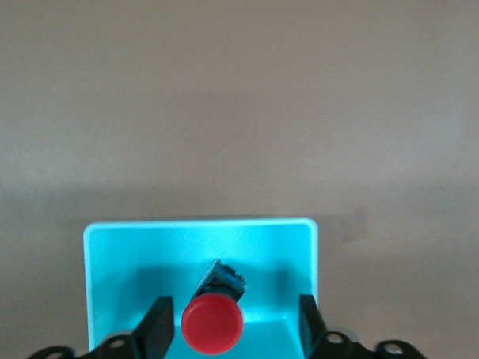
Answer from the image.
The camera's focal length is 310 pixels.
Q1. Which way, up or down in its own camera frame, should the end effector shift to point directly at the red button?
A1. Down

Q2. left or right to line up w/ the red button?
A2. Left

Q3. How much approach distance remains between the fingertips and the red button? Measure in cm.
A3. Roughly 1.4 centimetres

